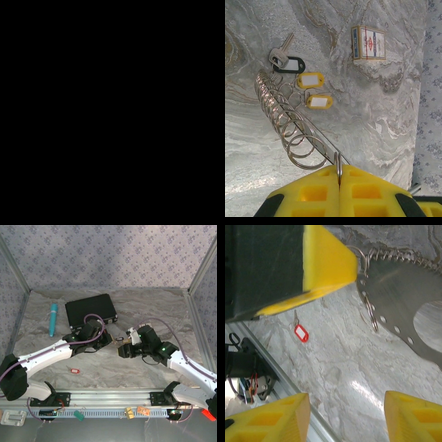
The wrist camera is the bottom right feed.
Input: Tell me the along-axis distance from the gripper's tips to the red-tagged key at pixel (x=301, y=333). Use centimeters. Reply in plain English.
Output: In the gripper's forward direction, the gap from the tips to the red-tagged key at pixel (x=301, y=333) measures 26.5 centimeters.
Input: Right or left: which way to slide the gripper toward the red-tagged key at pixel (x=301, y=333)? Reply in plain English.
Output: To line up with the red-tagged key at pixel (x=301, y=333), the gripper must shift left.
